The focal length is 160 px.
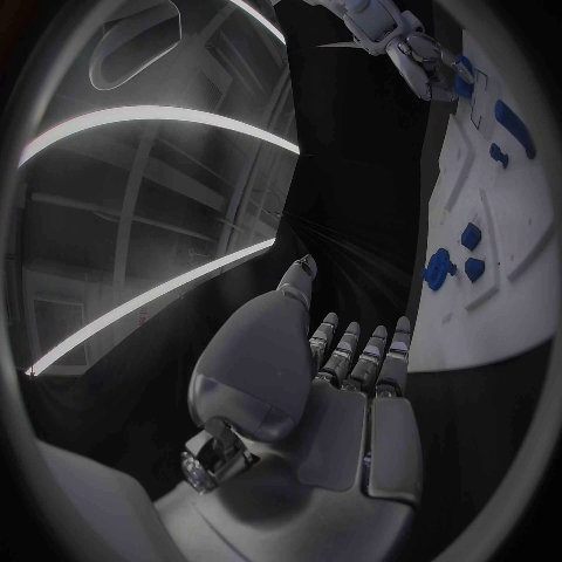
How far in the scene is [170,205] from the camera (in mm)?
1755

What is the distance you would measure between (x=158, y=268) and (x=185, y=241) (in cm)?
53.8

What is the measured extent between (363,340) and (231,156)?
104.40 inches

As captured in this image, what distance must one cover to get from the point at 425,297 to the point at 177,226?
8.207ft

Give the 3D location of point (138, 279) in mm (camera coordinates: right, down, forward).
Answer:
(-2143, -35, 1811)

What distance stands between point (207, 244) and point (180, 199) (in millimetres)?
673

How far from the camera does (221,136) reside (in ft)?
6.513

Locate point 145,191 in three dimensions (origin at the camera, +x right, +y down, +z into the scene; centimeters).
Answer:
(-171.6, -90.4, 144.5)

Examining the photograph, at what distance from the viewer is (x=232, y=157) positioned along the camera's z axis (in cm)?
220.7

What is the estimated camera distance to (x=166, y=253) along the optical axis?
6.535 ft

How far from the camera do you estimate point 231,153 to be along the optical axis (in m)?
2.174

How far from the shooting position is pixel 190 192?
1.776 meters

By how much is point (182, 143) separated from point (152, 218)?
0.902m

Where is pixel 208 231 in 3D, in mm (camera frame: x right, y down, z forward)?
(-1132, -616, 2244)

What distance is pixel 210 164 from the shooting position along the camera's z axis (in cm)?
202.5

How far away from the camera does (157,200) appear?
1610 mm

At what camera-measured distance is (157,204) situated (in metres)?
1.624
